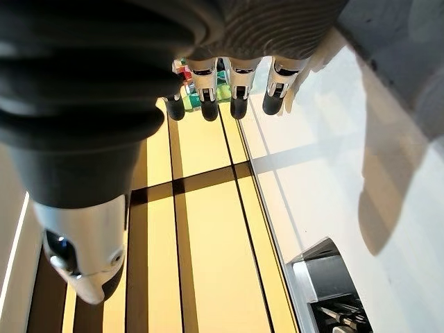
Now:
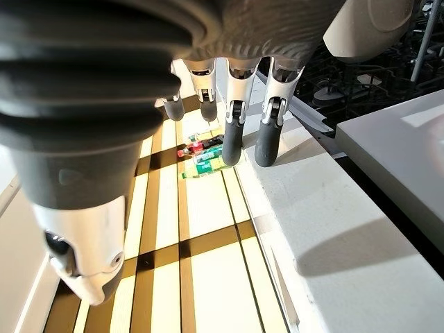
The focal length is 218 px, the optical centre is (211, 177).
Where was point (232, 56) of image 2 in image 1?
on the gripper
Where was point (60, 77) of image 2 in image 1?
on the gripper
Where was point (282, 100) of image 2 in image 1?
moved
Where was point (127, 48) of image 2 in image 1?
on the gripper
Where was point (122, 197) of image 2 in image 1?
on the gripper
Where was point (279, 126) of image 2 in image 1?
moved
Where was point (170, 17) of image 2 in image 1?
on the gripper
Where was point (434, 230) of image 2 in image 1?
out of view
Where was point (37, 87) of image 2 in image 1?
on the gripper
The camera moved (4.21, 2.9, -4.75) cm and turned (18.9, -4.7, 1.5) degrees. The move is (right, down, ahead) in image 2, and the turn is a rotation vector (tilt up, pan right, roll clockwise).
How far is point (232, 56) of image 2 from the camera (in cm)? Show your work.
Match in image 1: it moves with the camera, so can't triangulate
Depth ≈ 8.4 cm
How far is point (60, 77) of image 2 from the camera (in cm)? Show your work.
Match in image 1: it moves with the camera, so can't triangulate
Depth ≈ 4.7 cm
